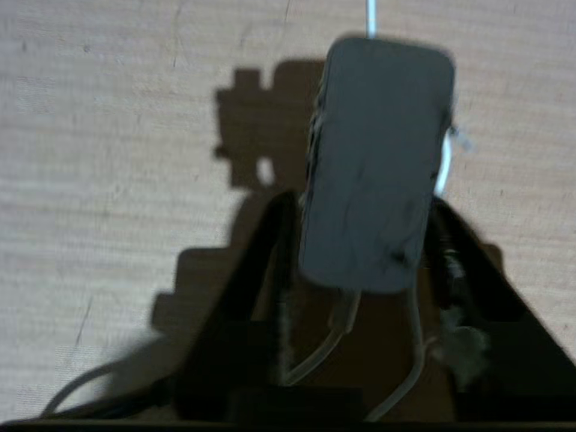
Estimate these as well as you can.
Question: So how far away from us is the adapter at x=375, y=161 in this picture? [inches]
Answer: I'd say 3.6 inches.

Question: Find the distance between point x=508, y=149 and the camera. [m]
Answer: Around 0.140 meters.

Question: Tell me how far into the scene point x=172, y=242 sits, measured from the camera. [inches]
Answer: Depth: 5.4 inches.

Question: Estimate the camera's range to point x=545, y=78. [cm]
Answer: Its depth is about 14.3 centimeters.

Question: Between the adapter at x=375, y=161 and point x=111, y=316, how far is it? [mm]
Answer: Best guess: 102 millimeters.

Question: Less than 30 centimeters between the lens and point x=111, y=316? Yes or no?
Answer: yes

